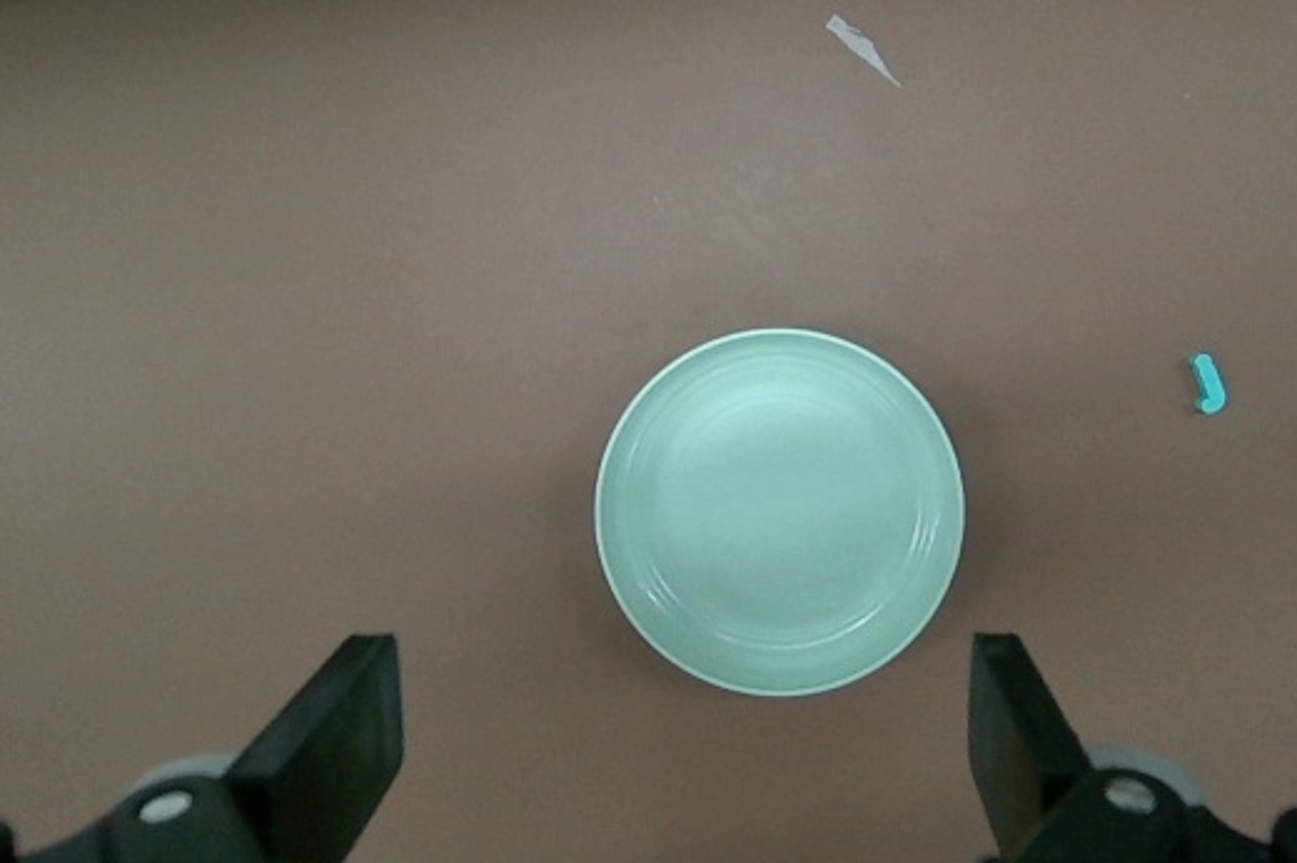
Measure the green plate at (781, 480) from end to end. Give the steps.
Real size ≈ 19.7 cm
Edge pixels: (779, 330), (779, 694)
Size in the image = 694 − 330 = 364 px
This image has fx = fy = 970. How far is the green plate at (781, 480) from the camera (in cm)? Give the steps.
Distance = focal length × real size ÷ size in the image = 970 × 19.7 ÷ 364 = 52.5 cm
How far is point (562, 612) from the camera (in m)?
0.55
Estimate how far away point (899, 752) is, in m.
0.54
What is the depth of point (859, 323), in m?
0.54
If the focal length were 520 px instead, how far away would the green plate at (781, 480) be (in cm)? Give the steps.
Distance = focal length × real size ÷ size in the image = 520 × 19.7 ÷ 364 = 28.1 cm
